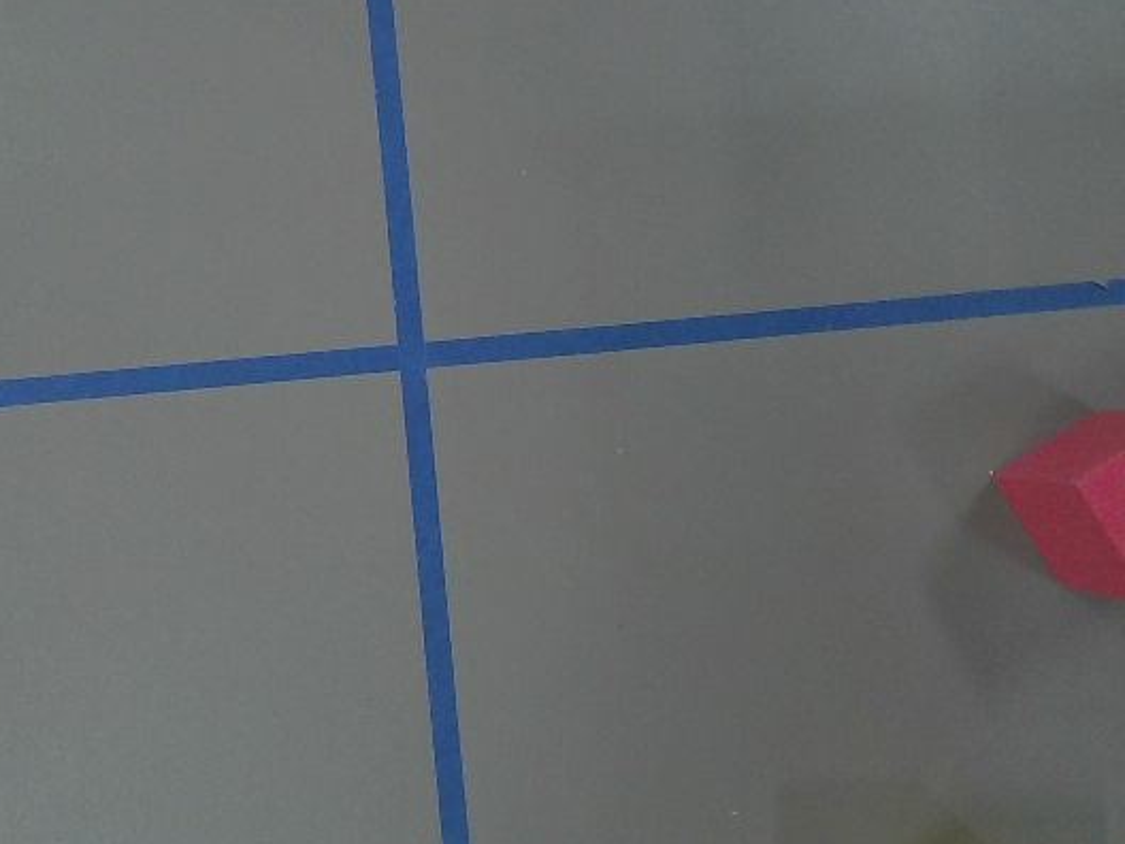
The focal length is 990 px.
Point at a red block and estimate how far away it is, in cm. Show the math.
Location: (1066, 491)
Opposite edges: (1061, 433), (1061, 580)
Size in the image = 580 - 433 = 147 px
Physical size ≈ 5.4 cm
Depth = focal length × physical size / size in the image = 990 × 5.4 / 147 = 36.4 cm
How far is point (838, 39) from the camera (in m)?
0.38
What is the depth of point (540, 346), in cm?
37.6
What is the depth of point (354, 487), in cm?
37.3
